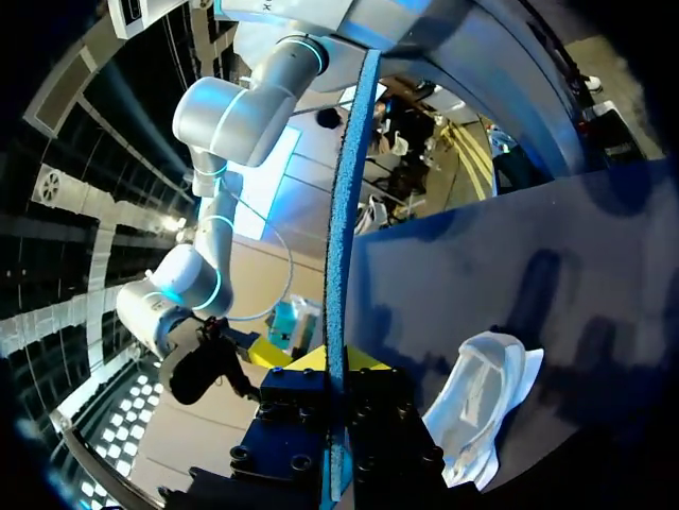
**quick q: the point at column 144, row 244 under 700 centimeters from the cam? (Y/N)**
Y

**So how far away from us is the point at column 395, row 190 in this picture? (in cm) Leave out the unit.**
211.6

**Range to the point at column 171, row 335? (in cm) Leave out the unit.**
22.5

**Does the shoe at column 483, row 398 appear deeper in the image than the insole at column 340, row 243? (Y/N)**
Y

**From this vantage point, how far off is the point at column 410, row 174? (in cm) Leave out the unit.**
198.6

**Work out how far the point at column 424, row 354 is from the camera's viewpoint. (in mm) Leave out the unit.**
377

